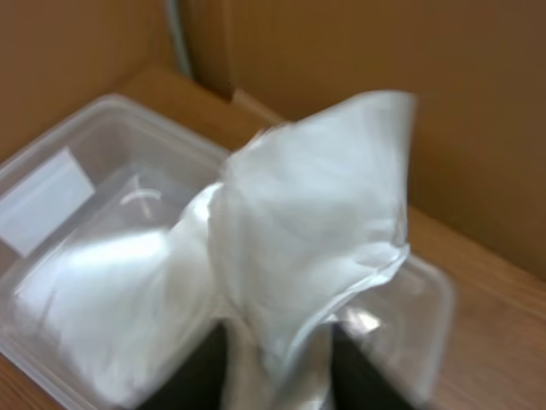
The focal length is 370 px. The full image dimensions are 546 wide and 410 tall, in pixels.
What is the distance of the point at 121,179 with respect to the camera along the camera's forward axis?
38.2 centimetres

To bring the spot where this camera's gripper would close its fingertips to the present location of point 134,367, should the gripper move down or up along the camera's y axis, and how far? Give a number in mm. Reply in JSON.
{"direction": "down", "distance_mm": 96}

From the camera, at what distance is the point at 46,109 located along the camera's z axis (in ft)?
1.347

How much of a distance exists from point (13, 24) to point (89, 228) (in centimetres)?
19.7

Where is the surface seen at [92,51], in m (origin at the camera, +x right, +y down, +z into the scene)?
(-0.204, -0.173, 0.421)

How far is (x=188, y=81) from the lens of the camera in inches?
19.69

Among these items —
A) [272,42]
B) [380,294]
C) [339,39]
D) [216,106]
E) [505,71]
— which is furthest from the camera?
[216,106]

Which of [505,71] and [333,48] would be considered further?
[333,48]

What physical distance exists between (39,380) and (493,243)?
391 mm

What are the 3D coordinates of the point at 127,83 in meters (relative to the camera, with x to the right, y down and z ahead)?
(-0.191, -0.160, 0.490)

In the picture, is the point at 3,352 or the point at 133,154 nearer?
the point at 3,352

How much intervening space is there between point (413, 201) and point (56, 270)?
361 mm

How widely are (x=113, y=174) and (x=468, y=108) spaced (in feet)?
1.065

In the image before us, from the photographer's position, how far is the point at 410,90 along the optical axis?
0.307 meters

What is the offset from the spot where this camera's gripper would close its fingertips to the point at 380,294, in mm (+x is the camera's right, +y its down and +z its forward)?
(101, 50, 251)

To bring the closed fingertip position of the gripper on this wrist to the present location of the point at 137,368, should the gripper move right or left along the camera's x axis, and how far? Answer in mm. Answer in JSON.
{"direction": "left", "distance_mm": 110}

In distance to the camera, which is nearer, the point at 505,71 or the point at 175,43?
the point at 505,71

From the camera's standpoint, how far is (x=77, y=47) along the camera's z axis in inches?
15.89

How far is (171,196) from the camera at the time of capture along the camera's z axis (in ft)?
1.281

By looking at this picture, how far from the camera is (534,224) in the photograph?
1.044ft

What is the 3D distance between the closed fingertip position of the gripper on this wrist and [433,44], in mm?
258

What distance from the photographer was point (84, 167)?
33.6 cm

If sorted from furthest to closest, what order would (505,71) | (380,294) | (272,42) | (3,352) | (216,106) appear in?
(216,106) → (272,42) → (380,294) → (505,71) → (3,352)

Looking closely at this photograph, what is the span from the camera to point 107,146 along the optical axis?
13.54 inches

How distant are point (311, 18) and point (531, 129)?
201 millimetres

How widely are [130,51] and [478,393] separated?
521 mm

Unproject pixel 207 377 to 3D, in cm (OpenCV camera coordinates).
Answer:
(-1.2, 3.3, 7.0)
